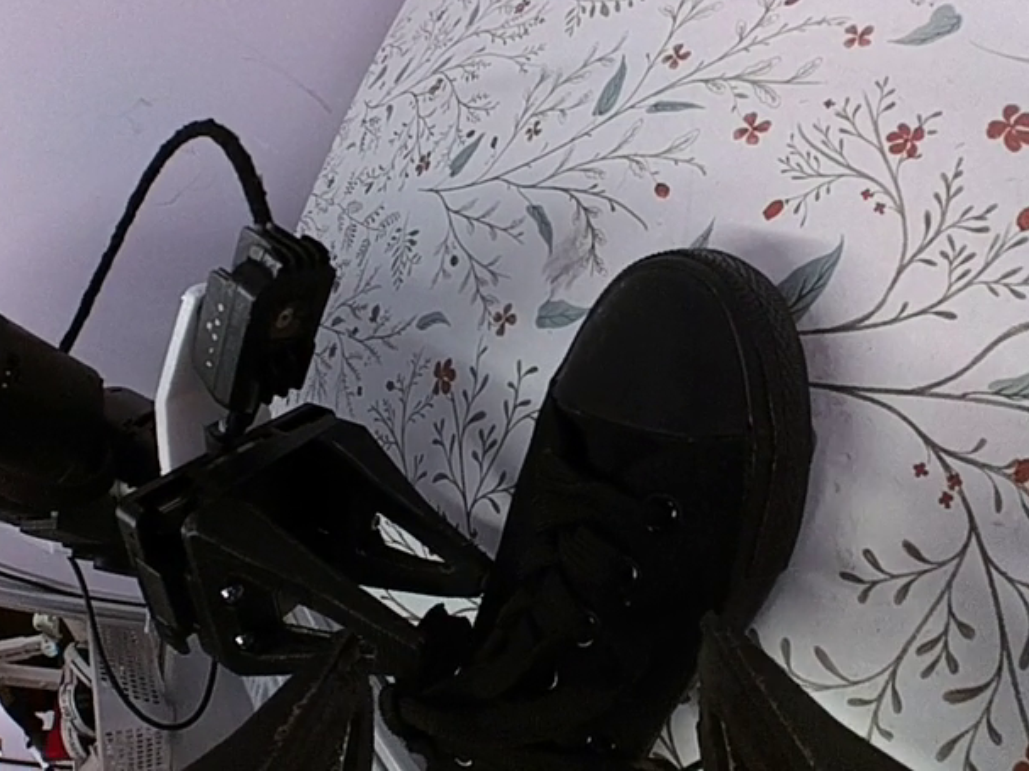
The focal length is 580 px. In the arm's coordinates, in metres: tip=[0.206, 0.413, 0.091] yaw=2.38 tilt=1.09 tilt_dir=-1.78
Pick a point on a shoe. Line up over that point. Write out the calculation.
Shoe: at (656, 509)
Where the gripper would land: (661, 638)
Error right in the image ≈ 0.004 m
Error up in the image ≈ 0.030 m
Image right, in the arm's axes = (cos(yaw), sin(yaw)) = (cos(2.38), sin(2.38)) = (-0.724, 0.690)
Image up, in the arm's axes = (-sin(yaw), cos(yaw)) = (-0.690, -0.724)
Move = error right × image right + error up × image up = 0.004 × (-0.724, 0.690) + 0.030 × (-0.690, -0.724) = (-0.024, -0.019) m
New position = tip + move = (0.206, 0.413) + (-0.024, -0.019) = (0.182, 0.394) m
Length of the move = √((-0.024)² + (-0.019)²) = 0.031 m
Lined up before the move (within 0.02 m)? 0.031 ≥ 0.02, so no
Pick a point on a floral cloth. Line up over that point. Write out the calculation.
Floral cloth: at (846, 122)
Where the gripper would land: (661, 638)
Error right in the image ≈ 0.068 m
Error up in the image ≈ 0.142 m
Image right, in the arm's axes = (cos(yaw), sin(yaw)) = (cos(2.38), sin(2.38)) = (-0.724, 0.690)
Image up, in the arm's axes = (-sin(yaw), cos(yaw)) = (-0.690, -0.724)
Move = error right × image right + error up × image up = 0.068 × (-0.724, 0.690) + 0.142 × (-0.690, -0.724) = (-0.147, -0.056) m
New position = tip + move = (0.206, 0.413) + (-0.147, -0.056) = (0.059, 0.357) m
Length of the move = √((-0.147)² + (-0.056)²) = 0.157 m
Lined up before the move (within 0.02 m)? 0.157 ≥ 0.02, so no
